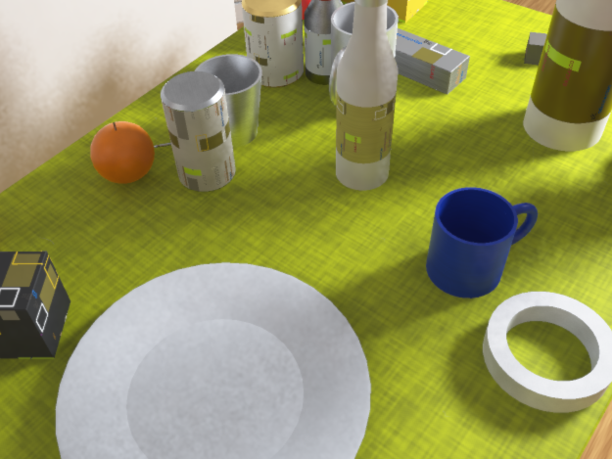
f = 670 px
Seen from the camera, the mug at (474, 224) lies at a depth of 0.67m.
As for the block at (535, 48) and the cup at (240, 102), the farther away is the block.
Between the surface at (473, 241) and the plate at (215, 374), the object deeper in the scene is the surface at (473, 241).
